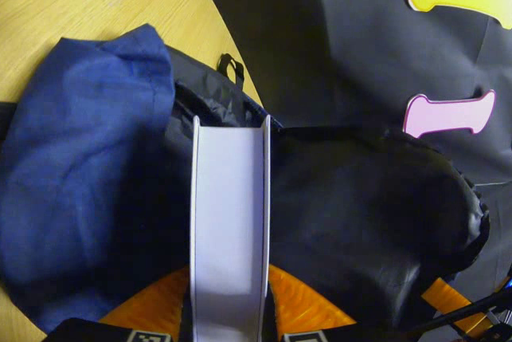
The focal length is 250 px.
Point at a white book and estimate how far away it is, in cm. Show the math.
Pixel: (229, 218)
Edge pixels: (190, 249), (269, 250)
Apparent span = sqrt((269 - 190)^2 + (250 - 249)^2) = 79 px
Real span: about 3.7 cm
Depth = focal length * real span / apparent span = 250 * 3.7 / 79 = 11.7 cm
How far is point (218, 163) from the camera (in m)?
0.121
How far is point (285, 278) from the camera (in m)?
0.118
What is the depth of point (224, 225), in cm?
11.4
